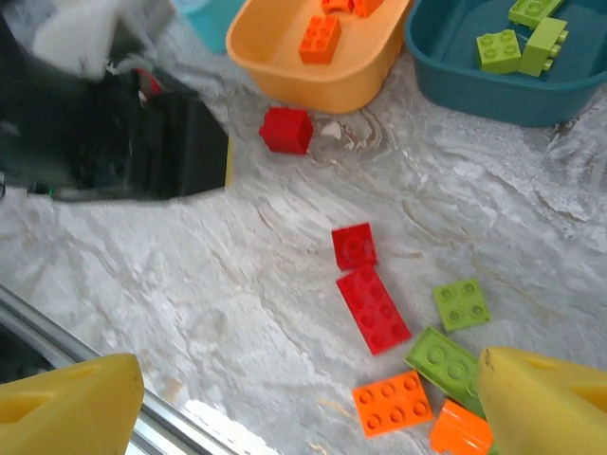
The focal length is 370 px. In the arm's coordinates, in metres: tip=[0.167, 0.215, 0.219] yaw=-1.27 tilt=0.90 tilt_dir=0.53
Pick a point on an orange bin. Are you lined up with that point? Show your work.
Orange bin: at (313, 81)
Spot straight below the gripper: (384, 385)
Offset right in the image ~ -0.029 m
Offset up in the image ~ 0.236 m
Image right, in the arm's axes = (cos(yaw), sin(yaw)) = (cos(-1.27), sin(-1.27)) = (0.296, -0.955)
Image up, in the arm's axes = (-sin(yaw), cos(yaw)) = (0.955, 0.296)
Move = offset right * image right + offset up * image up = -0.029 * (0.296, -0.955) + 0.236 * (0.955, 0.296) = (0.217, 0.098) m
New position = tip + move = (0.167, 0.215) + (0.217, 0.098) = (0.384, 0.313) m
Distance to move = sqrt(0.217**2 + 0.098**2) = 0.238 m
Lined up (within 0.02 m)? 0.238 >= 0.02, so no
